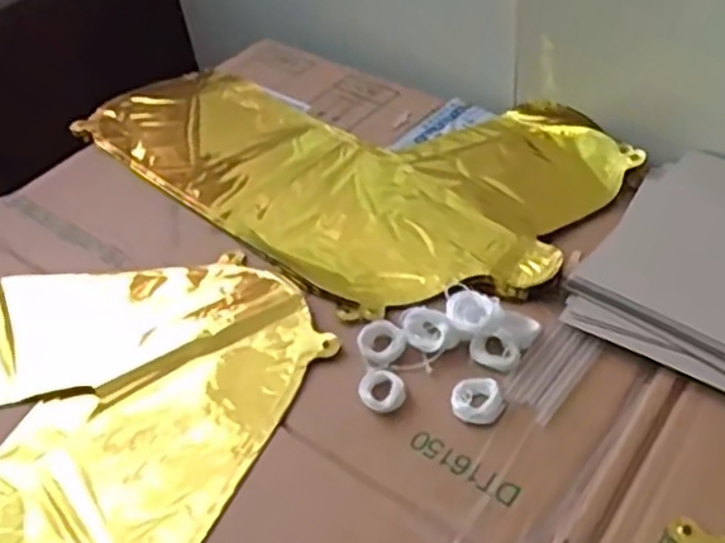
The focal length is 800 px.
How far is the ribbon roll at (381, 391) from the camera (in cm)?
44.2
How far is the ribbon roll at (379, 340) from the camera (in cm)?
46.2
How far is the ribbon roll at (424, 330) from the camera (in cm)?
46.9
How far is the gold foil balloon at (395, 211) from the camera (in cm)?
60.5
